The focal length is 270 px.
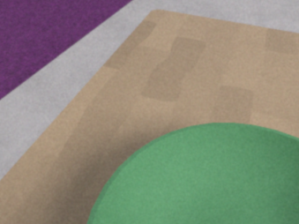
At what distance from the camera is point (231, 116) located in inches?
10.32

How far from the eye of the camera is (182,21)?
0.413 meters

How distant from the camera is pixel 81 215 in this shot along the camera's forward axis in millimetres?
190

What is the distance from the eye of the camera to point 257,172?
0.638ft

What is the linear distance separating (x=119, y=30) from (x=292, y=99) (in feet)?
0.801

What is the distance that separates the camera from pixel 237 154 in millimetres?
198

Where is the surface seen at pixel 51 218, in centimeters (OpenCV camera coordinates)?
(-6.8, 7.4, 18.9)

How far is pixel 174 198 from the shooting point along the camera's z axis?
0.187 m

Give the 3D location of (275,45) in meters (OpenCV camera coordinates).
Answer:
(0.169, -0.089, 0.363)

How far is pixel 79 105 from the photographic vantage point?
0.905 feet

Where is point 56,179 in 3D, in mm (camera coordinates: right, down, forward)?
(-73, 53, 212)

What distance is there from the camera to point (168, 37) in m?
0.377

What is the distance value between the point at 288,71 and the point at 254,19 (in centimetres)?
13.8

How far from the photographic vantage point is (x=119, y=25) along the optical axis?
404mm

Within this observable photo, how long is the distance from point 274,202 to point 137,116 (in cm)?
14.1

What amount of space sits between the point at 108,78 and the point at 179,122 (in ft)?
0.332
